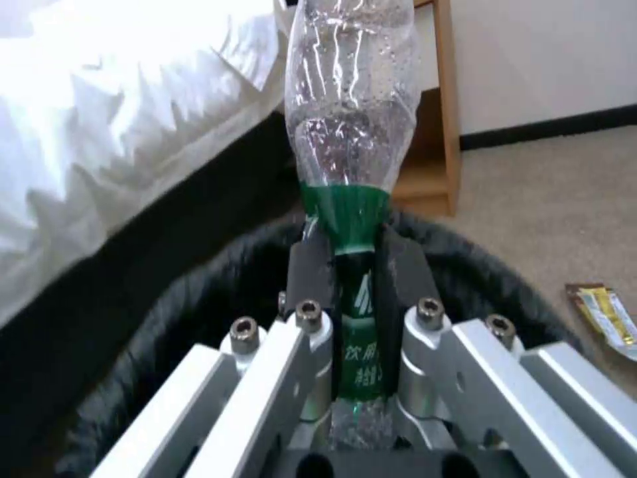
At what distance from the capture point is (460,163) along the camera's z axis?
43.75 inches

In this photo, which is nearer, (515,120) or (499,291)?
(499,291)

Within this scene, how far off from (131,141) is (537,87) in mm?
1167

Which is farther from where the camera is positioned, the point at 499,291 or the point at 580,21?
the point at 580,21

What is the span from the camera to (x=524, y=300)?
0.180 m

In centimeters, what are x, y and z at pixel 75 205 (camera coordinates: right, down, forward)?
(-32.5, -3.5, 42.5)

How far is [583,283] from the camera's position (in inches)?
23.97

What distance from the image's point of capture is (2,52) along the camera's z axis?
405 mm

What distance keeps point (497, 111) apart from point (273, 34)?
81.6 centimetres

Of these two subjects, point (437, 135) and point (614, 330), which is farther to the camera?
point (437, 135)

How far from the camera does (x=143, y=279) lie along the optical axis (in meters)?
0.577

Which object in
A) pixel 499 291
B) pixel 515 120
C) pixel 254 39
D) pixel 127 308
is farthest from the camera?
pixel 515 120

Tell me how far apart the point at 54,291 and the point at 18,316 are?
0.045 metres

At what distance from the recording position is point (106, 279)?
51.5cm

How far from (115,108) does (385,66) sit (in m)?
0.514

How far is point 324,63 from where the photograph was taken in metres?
0.126

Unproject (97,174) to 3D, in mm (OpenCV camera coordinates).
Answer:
(-316, -71, 454)

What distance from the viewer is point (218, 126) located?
2.246 feet

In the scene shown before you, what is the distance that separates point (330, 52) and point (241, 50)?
672 mm

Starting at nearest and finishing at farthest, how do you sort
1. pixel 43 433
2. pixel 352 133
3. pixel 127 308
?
pixel 352 133 → pixel 43 433 → pixel 127 308

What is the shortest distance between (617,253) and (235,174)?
84.7cm

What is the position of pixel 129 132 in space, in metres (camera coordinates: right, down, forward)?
(-0.301, -0.129, 0.507)

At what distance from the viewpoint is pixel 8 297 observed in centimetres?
37.2
